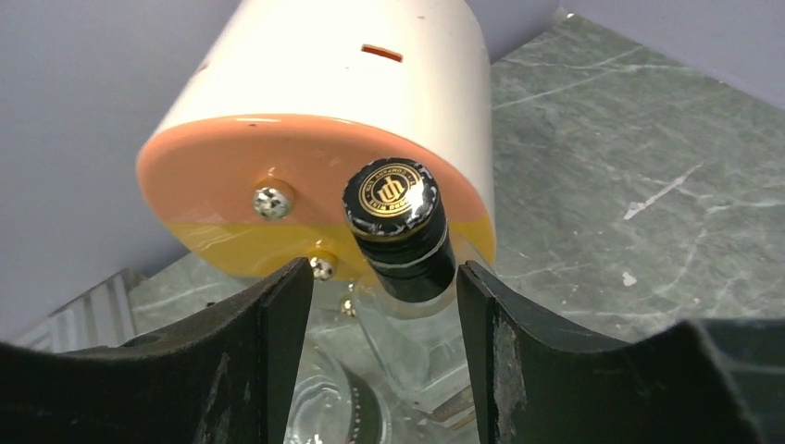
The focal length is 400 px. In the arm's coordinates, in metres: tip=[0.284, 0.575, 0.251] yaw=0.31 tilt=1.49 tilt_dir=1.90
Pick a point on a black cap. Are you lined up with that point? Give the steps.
Black cap: pixel (393, 207)
Spot straight below the gripper: (384, 270)
Error right in the image ~ 0.013 m
Error up in the image ~ -0.005 m, after correcting for the viewing angle (in raw pixels, the point is above the landing spot)
Image right, in the arm's axes = (cos(yaw), sin(yaw)) = (cos(0.31), sin(0.31)) = (0.952, 0.305)
Image up, in the arm's axes = (-sin(yaw), cos(yaw)) = (-0.305, 0.952)
Move = error right * image right + error up * image up = 0.013 * (0.952, 0.305) + (-0.005) * (-0.305, 0.952) = (0.014, -0.001) m
New position = tip + move = (0.284, 0.575) + (0.014, -0.001) = (0.298, 0.574) m
Length of the move = sqrt(0.014**2 + (-0.001)**2) = 0.014 m
Lined up (within 0.02 m)? 0.014 < 0.02, so yes
